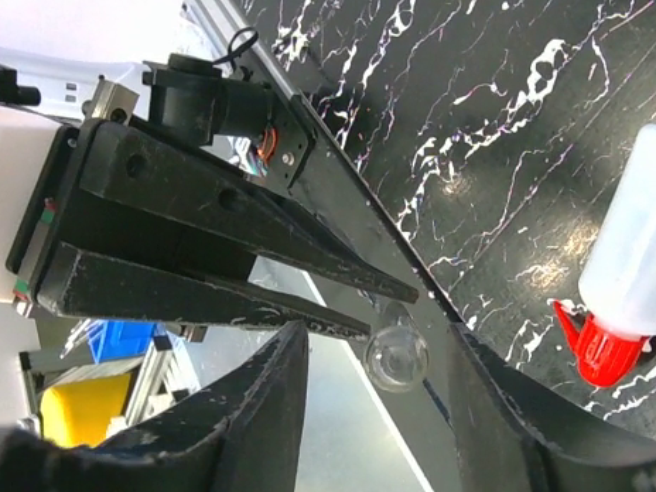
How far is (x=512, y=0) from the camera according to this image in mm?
390

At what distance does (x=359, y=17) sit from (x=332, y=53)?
48 mm

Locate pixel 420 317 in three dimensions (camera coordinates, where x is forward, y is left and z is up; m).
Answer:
(0.471, -0.080, -0.061)

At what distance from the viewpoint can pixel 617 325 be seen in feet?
0.94

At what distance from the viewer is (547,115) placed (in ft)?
1.21

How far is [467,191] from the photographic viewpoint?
42.9 centimetres

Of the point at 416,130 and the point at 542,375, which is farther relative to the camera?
the point at 416,130

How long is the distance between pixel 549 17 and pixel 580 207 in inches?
5.19

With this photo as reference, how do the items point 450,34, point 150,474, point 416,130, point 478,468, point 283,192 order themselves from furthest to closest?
point 283,192
point 416,130
point 450,34
point 478,468
point 150,474

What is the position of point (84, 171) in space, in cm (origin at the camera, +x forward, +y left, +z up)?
(17.6, 7.4, 2.2)

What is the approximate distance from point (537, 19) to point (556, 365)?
0.24 m

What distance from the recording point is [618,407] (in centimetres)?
33.3

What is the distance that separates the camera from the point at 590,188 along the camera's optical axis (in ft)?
1.14

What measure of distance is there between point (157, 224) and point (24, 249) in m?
0.04

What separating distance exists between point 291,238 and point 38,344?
2.38 meters

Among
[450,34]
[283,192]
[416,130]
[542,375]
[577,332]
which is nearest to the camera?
[577,332]

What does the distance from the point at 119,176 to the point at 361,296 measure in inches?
14.84

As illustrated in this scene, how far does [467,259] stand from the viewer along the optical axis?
0.43 meters

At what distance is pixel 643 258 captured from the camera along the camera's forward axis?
27.0 centimetres

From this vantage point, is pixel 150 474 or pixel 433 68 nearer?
pixel 150 474

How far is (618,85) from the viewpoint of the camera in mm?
329

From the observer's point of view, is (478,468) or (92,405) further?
(92,405)

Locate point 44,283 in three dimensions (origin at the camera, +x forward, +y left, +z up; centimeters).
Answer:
(17.7, 8.6, -1.2)
